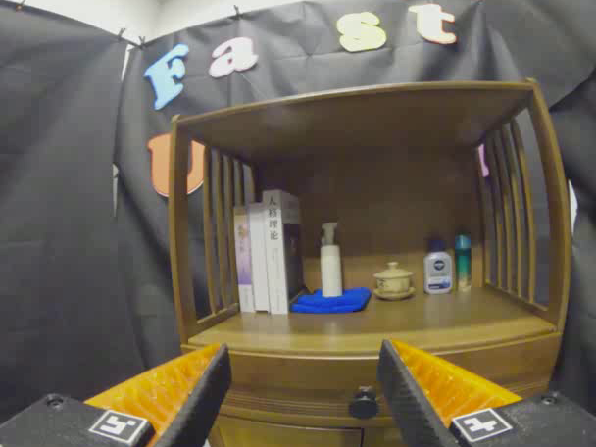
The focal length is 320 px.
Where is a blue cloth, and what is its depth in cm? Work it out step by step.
Pixel: (309, 303)
Edges: (292, 304), (368, 298)
Size in the image = sqrt((368 - 292)**2 + (304 - 298)**2) = 76 px
Physical size ~ 15.1 cm
Depth = focal length * physical size / size in the image = 320 * 15.1 / 76 = 63.6 cm
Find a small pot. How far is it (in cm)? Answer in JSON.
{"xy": [396, 288], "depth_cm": 62.3}
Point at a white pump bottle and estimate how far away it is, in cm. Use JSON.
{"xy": [330, 252], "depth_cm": 69.7}
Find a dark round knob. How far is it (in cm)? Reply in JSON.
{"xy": [365, 406], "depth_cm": 30.0}
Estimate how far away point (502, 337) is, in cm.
33.5
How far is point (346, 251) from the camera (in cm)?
73.4
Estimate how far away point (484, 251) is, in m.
0.65
